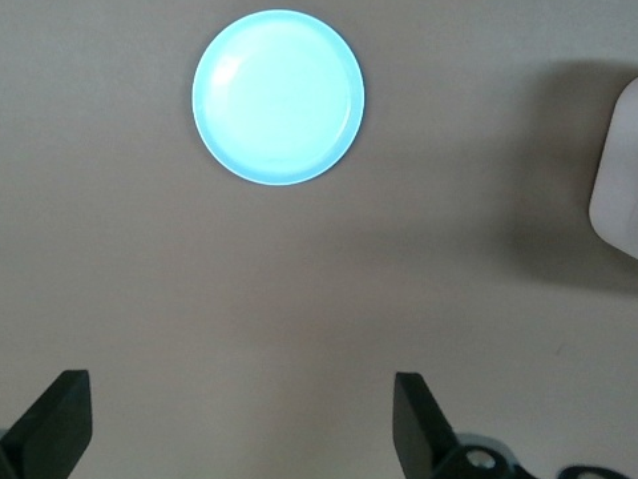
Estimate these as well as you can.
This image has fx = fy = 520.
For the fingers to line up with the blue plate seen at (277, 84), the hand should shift 13 mm to the right.
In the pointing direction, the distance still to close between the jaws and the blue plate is 416 mm.
